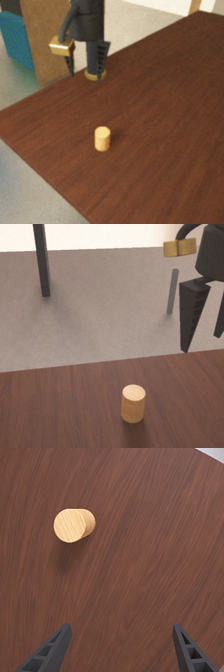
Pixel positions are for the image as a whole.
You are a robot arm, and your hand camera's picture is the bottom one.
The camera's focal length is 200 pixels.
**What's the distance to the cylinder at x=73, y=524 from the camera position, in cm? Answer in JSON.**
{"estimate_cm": 23.1}

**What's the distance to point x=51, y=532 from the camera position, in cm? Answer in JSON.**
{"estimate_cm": 29.8}

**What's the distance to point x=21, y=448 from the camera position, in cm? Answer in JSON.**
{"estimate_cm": 26.9}

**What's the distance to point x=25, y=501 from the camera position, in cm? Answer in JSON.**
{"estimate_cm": 29.1}

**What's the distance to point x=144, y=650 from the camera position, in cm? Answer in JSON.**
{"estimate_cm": 33.2}

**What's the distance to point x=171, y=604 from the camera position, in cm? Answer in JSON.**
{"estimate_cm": 30.3}

